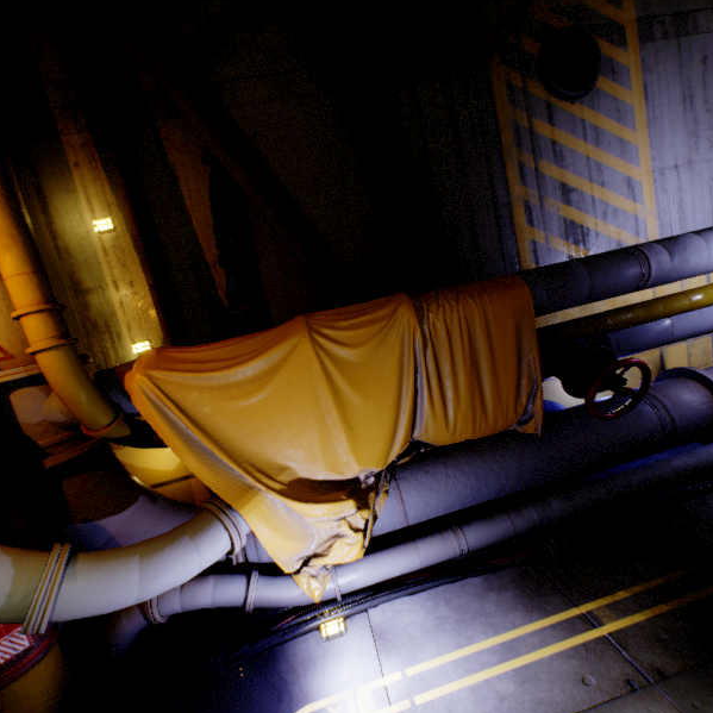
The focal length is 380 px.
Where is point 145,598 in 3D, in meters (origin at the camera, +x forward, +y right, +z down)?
(2.48, -1.38, 1.58)

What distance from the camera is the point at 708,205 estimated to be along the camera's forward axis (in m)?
5.36

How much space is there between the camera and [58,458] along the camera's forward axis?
10.2ft

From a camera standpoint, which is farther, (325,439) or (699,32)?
(699,32)

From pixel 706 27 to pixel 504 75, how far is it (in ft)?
9.67

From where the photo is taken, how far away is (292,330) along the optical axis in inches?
134

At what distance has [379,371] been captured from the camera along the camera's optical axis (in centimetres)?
354

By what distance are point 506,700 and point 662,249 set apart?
168 inches

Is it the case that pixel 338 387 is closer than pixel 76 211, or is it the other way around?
pixel 338 387

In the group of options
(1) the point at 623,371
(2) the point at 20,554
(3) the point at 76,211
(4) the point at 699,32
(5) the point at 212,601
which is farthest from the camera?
(4) the point at 699,32

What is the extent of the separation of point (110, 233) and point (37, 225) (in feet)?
2.34

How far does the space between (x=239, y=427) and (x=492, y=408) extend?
245 centimetres

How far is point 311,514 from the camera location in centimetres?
324

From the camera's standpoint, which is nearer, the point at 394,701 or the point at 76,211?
the point at 394,701

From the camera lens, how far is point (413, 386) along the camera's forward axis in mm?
3574

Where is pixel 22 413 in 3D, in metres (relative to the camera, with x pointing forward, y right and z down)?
(3.08, -2.72, 0.47)

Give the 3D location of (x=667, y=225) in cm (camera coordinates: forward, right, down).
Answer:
(529, 428, -180)

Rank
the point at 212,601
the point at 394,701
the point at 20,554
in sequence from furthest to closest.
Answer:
1. the point at 212,601
2. the point at 394,701
3. the point at 20,554

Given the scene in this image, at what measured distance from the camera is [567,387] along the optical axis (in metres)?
4.22

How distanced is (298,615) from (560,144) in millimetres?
6040

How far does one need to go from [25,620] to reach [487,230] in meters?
5.42

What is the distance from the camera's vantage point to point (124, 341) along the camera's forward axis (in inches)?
170

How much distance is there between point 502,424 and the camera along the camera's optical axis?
394 centimetres
